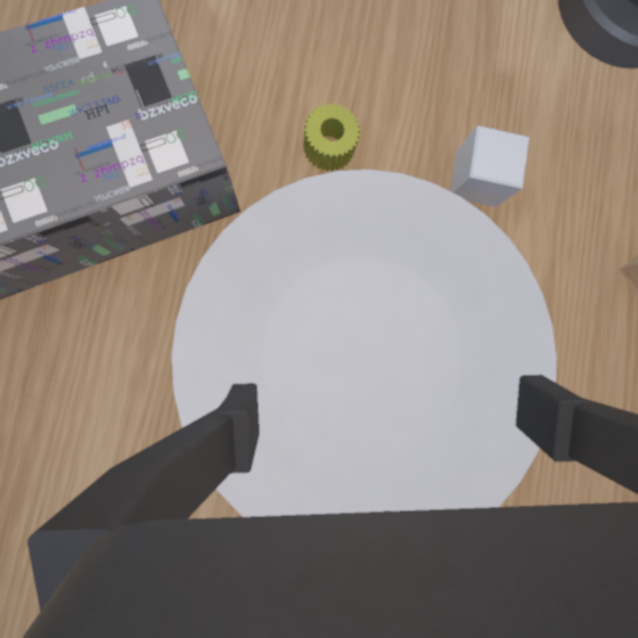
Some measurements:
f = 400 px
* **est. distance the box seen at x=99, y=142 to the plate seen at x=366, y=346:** 16 cm
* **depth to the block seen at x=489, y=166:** 21 cm
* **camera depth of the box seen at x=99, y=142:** 17 cm
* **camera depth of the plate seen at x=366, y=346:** 22 cm
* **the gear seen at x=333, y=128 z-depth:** 23 cm
